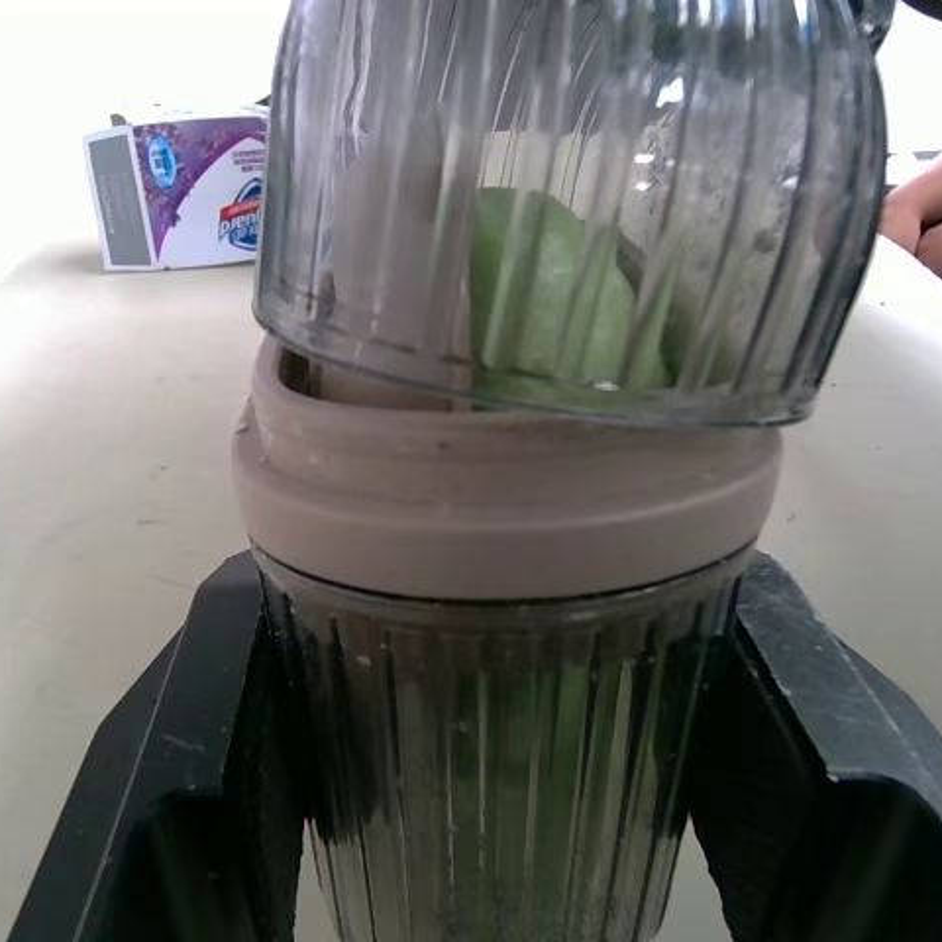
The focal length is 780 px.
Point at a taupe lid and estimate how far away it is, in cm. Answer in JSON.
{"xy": [424, 505], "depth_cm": 5.7}
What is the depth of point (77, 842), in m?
0.058
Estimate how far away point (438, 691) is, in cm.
6.2
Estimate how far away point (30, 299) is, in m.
0.311
